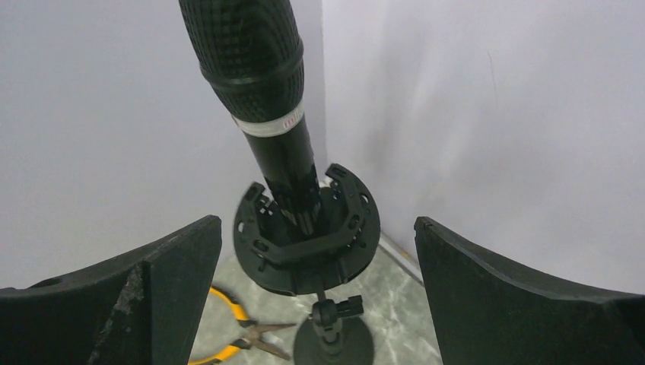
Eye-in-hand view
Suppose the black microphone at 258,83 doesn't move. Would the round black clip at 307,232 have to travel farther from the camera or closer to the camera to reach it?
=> Closer
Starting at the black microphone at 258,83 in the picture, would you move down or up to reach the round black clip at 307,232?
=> Down
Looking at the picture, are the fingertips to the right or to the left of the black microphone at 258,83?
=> Right
